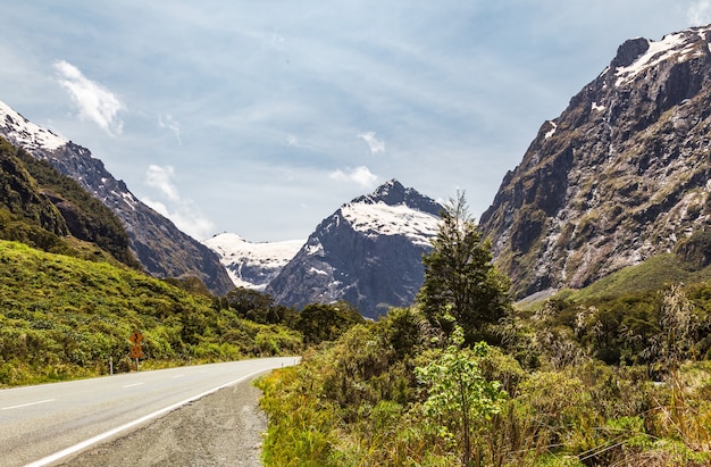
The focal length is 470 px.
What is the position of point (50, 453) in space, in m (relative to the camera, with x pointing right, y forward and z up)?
(-4.23, 6.53, -3.06)

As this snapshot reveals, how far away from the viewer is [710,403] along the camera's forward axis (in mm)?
6531

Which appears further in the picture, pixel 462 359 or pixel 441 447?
pixel 441 447

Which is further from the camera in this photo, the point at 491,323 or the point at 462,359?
the point at 491,323

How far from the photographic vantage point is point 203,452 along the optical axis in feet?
24.3

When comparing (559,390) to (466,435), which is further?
(559,390)

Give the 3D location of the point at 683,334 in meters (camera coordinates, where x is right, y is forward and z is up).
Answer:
(3.65, 5.24, -1.13)

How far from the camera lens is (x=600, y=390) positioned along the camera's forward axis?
10.4 meters

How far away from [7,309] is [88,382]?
13068 mm

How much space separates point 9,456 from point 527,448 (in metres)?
6.73

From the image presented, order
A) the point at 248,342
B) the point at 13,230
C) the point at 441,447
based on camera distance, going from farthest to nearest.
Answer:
the point at 13,230
the point at 248,342
the point at 441,447

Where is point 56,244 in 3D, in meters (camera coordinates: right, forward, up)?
(-46.25, 72.69, -1.76)

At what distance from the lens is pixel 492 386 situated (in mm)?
5730

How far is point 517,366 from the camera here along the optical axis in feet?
35.4

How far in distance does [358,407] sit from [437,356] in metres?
2.60

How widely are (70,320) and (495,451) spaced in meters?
29.5

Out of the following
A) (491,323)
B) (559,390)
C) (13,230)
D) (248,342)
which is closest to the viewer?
(559,390)

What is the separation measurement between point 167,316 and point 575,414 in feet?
137

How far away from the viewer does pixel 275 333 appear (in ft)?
222

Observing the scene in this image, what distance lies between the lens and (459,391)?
223 inches

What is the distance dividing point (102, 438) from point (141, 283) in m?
47.6

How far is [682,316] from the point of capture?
536cm

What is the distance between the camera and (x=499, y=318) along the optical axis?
2308 cm
